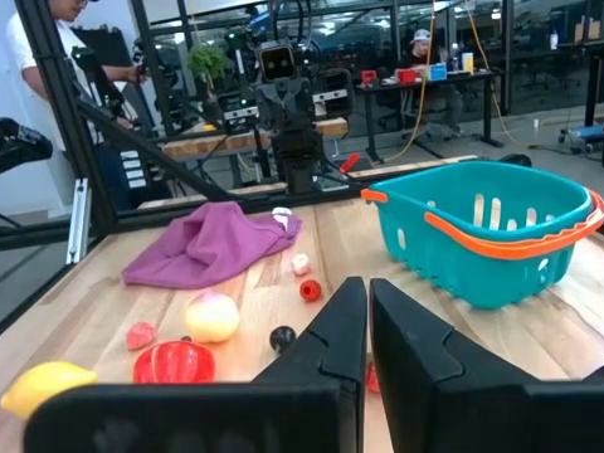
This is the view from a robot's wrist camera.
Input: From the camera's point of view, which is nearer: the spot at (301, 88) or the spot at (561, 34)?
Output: the spot at (301, 88)
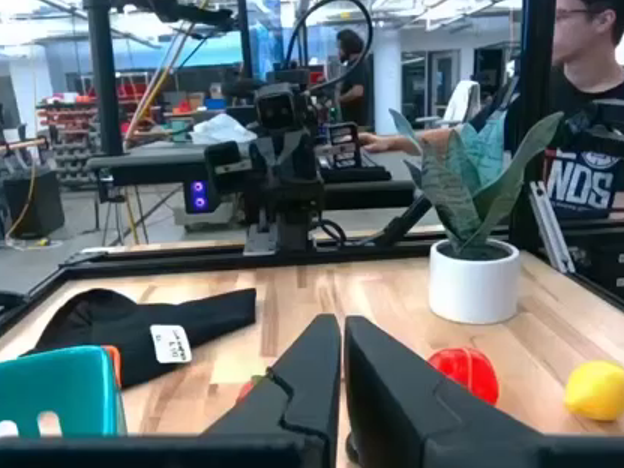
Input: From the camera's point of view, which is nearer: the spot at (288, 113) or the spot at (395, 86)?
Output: the spot at (288, 113)
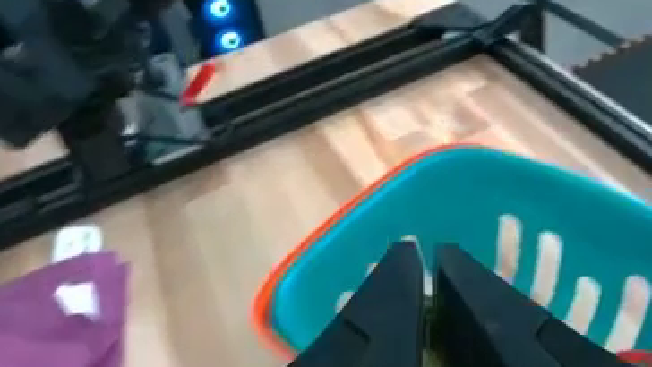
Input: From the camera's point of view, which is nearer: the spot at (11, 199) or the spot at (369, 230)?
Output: the spot at (369, 230)
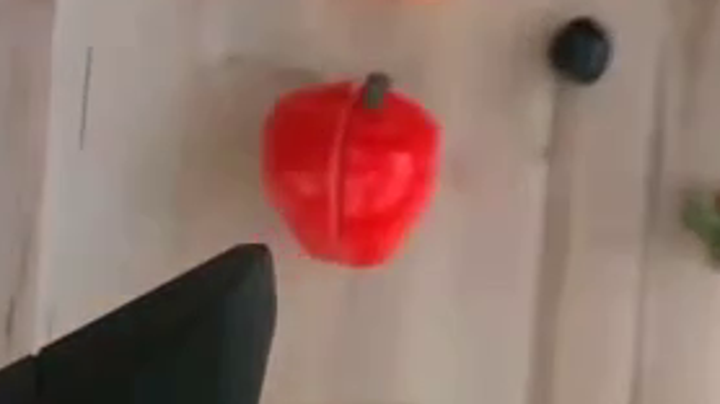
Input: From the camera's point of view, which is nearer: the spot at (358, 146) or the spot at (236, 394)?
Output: the spot at (236, 394)
